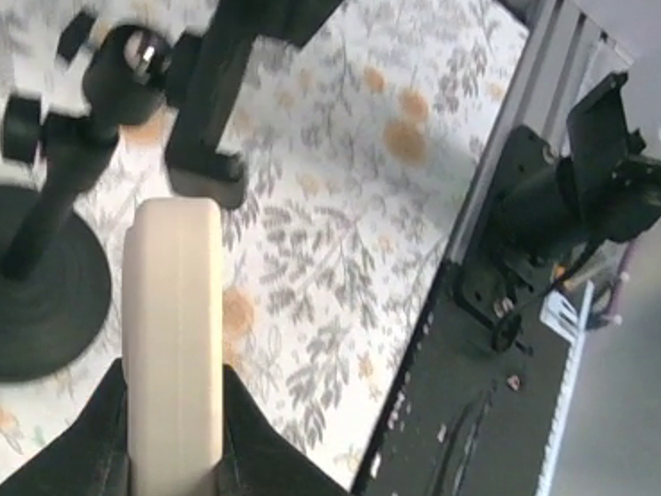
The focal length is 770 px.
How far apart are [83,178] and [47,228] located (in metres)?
0.06

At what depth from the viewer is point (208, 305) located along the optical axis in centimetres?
9.8

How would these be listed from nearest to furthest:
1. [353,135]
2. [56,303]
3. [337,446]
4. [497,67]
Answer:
[56,303]
[337,446]
[353,135]
[497,67]

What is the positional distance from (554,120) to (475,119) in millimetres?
97

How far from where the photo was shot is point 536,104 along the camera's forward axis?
0.73m

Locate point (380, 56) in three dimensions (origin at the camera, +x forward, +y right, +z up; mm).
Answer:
(641, 37, 153)

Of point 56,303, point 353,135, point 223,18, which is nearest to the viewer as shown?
point 223,18

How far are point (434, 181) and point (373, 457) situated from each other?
229mm

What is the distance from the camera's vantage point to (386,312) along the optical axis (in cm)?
53.4

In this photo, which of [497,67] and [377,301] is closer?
[377,301]

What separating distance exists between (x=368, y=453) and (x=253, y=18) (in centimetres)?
31.7

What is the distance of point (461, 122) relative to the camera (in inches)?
26.11

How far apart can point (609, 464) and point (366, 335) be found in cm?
21.7

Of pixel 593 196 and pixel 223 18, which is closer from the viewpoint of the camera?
pixel 223 18

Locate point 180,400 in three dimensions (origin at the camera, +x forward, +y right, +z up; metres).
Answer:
(0.094, -0.019, -0.019)

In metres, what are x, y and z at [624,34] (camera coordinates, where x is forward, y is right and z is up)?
(0.851, 0.291, 0.215)

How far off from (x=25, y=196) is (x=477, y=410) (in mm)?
327

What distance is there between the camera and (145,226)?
9.9 centimetres

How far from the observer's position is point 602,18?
2.773 ft

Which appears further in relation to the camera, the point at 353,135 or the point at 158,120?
the point at 353,135

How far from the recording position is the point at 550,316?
2.034 ft

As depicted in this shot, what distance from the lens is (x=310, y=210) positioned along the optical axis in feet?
1.75

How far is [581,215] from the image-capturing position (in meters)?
0.57
